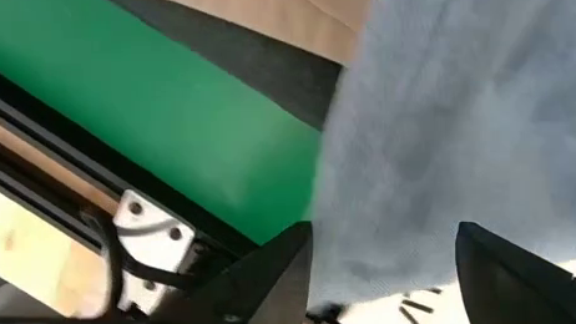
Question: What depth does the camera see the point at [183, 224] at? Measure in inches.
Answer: 10.5 inches

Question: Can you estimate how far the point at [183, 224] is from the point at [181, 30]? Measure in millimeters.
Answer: 125 millimeters

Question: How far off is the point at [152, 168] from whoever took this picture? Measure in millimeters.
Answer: 282 millimeters

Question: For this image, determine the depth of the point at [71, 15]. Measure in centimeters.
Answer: 25.4 centimeters

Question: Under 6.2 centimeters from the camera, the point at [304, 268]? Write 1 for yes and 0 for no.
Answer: 0

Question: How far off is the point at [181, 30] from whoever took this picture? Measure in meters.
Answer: 0.199 meters

